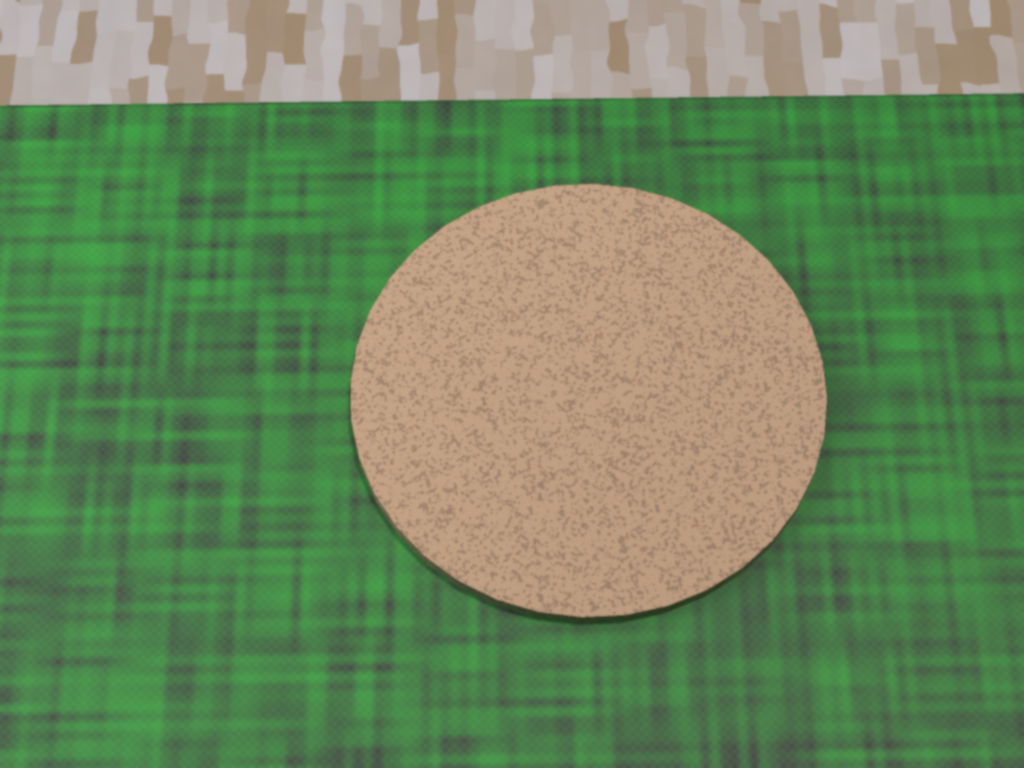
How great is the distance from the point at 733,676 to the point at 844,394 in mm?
64

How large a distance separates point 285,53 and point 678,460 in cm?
95.9

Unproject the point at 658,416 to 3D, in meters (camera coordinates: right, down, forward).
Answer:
(0.029, 0.006, 0.415)

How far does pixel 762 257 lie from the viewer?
0.430 m

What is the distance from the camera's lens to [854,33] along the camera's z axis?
4.367 ft

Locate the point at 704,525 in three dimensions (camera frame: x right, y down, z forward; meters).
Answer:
(0.037, 0.027, 0.405)

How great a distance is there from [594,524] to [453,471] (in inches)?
1.16

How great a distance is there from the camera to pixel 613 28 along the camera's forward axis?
133.4 cm

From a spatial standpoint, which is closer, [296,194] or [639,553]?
[639,553]

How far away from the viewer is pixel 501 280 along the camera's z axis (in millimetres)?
428

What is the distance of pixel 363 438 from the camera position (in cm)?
41.4

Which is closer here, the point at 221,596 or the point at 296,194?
the point at 221,596

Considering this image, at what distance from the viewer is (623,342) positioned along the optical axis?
1.385 ft

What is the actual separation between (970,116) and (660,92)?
0.873 m

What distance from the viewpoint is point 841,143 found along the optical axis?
0.446 m

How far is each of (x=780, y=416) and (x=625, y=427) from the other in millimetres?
31

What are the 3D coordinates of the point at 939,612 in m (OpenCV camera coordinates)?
(0.082, 0.044, 0.402)

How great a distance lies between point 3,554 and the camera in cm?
40.8

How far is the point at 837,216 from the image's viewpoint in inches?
17.27

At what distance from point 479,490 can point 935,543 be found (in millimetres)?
89
